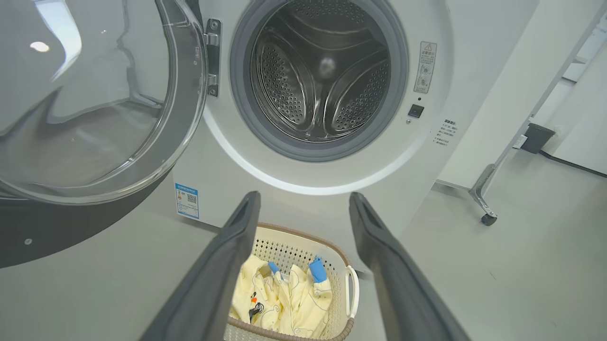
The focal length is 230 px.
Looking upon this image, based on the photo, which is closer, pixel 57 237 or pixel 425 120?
pixel 57 237

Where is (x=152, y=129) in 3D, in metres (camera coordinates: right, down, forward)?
(-0.221, -0.052, 0.342)

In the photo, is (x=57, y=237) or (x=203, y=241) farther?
(x=203, y=241)

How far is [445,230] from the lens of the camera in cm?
91.2

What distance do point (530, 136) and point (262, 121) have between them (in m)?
3.51

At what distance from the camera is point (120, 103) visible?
0.30 meters

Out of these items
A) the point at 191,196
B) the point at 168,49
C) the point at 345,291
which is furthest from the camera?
the point at 191,196

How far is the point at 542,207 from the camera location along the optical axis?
131.4 cm

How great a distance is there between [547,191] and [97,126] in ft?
7.73

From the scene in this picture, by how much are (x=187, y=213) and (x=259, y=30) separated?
1.616 feet

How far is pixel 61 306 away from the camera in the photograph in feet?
1.38

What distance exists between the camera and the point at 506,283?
73.6 centimetres

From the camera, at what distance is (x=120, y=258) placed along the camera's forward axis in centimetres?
52.9

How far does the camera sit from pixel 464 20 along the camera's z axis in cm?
33.1

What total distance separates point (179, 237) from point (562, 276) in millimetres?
1338

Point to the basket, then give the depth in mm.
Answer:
(294, 246), 550 mm

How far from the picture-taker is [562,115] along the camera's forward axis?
2.54 m

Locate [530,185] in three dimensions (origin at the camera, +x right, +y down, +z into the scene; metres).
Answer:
(1.599, 0.143, 1.581)
